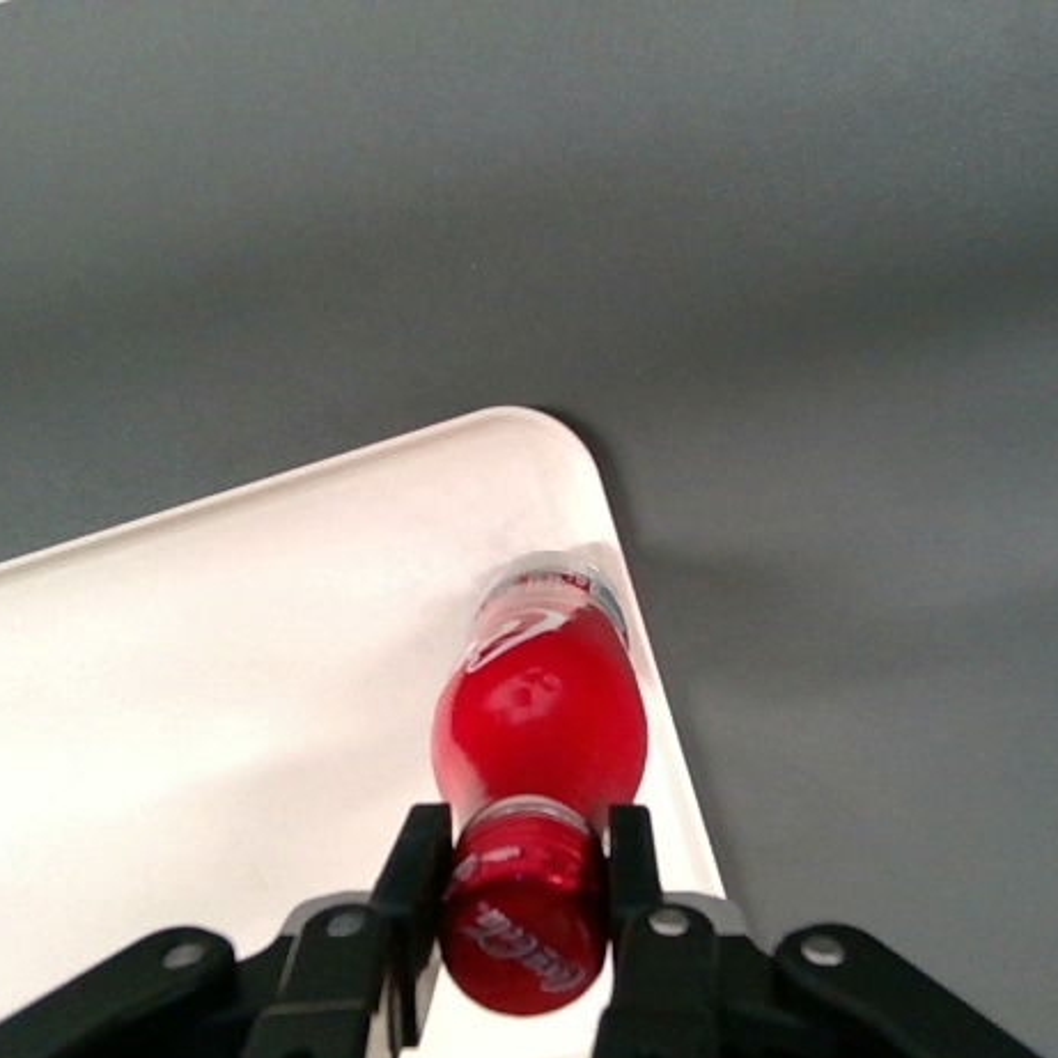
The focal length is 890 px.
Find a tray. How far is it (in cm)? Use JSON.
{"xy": [136, 728], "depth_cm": 35.2}
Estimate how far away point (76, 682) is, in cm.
35.0
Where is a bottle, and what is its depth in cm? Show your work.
Position in the image: (540, 744)
Endpoints: (439, 783), (636, 783)
Size in the image = 636 − 439 = 197 px
Physical size ≈ 4.1 cm
Distance = focal length × physical size / size in the image = 890 × 4.1 / 197 = 18.5 cm
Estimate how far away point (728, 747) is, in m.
0.34
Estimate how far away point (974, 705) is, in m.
0.34
